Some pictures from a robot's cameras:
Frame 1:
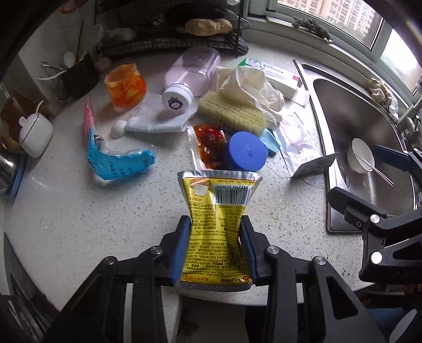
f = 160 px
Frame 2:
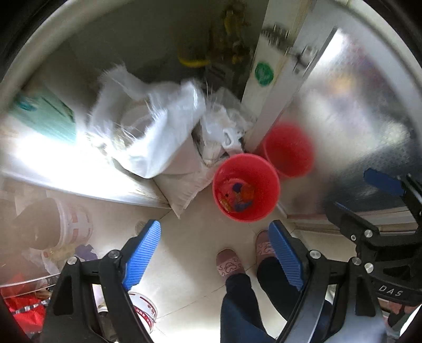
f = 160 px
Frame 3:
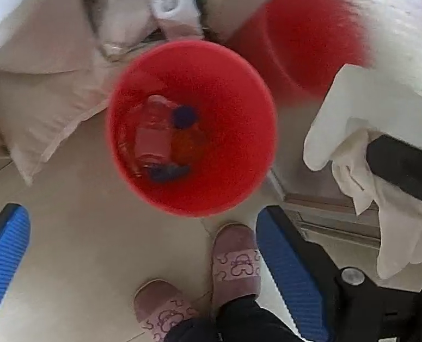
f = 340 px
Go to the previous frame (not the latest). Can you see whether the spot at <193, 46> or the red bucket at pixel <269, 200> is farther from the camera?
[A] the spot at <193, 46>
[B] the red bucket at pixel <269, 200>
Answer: [B]
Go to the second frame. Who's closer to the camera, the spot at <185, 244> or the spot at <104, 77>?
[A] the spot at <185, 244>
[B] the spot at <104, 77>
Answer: [B]
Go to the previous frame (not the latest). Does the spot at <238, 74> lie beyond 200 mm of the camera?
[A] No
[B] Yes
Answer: [B]
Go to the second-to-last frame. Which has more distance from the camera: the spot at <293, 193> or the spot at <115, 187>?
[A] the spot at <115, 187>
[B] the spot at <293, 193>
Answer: [B]
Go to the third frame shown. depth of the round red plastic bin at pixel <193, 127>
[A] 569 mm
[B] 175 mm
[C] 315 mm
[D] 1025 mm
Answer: [A]
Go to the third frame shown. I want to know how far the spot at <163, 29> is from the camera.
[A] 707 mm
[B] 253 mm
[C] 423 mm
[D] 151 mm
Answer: [C]
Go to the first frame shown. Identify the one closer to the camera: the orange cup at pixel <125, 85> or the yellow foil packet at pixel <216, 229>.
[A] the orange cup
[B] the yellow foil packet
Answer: [B]
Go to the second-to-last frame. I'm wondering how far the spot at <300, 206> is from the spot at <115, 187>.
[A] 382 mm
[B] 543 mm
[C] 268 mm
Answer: [B]
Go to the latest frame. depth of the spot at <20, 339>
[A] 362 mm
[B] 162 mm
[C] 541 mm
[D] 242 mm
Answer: [C]
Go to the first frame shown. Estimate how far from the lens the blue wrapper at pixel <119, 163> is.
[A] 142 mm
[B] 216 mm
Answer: [A]
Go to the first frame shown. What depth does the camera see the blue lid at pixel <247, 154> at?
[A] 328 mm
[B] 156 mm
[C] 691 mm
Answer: [B]
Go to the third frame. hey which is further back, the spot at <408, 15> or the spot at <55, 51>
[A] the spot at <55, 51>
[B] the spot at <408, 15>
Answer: [A]
